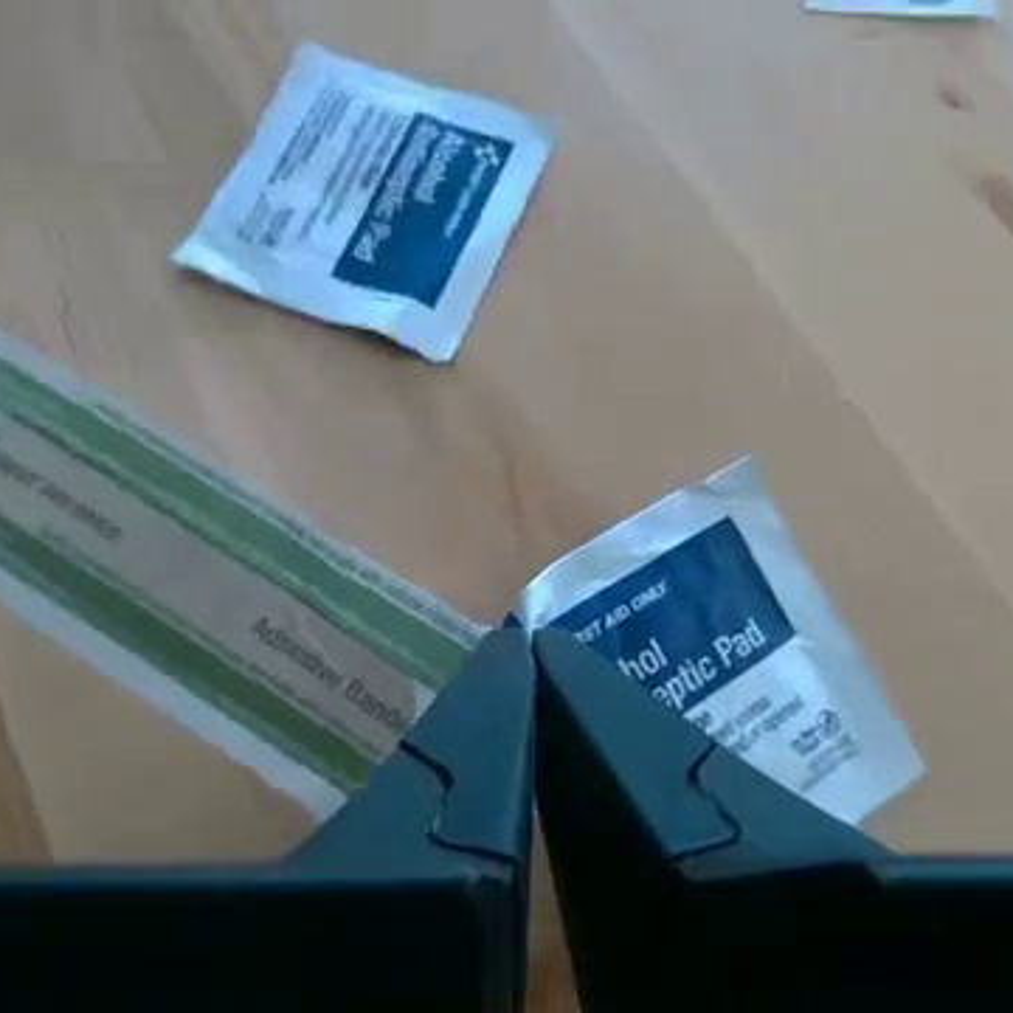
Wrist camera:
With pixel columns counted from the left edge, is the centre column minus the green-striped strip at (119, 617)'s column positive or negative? positive
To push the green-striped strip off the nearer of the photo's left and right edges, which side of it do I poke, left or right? right
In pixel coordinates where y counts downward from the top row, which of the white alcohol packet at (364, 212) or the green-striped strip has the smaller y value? the white alcohol packet
